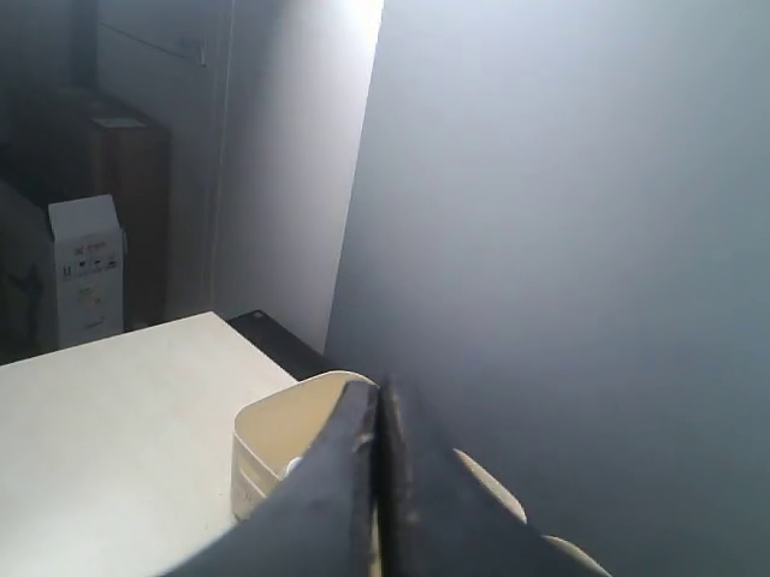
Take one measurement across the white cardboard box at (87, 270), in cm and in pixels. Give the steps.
Physical span ≈ 21.9 cm
Edges: (55, 273), (123, 268)
Apparent span = √((123 - 55)² + (273 - 268)²) = 68 px
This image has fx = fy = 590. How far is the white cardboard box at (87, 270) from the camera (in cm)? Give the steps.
Depth = focal length · physical span / apparent span = 590 · 21.9 / 68 = 190.0 cm
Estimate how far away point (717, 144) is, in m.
0.895
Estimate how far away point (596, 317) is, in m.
1.062
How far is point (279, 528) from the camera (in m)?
0.068
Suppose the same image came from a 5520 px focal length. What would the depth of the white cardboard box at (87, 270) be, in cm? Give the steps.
Depth = focal length · physical span / apparent span = 5520 · 21.9 / 68 = 1777.8 cm
